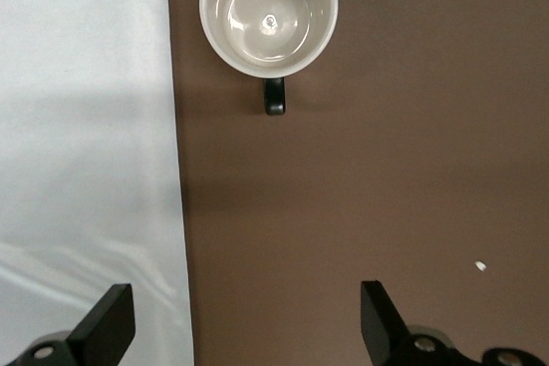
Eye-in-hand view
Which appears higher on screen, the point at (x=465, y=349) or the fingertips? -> the fingertips
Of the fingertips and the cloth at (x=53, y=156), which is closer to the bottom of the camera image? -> the fingertips
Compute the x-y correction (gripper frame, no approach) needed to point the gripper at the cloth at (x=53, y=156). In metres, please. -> left 0.185 m / up 0.031 m
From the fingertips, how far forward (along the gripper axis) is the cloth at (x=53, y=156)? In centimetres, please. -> 18.7 cm
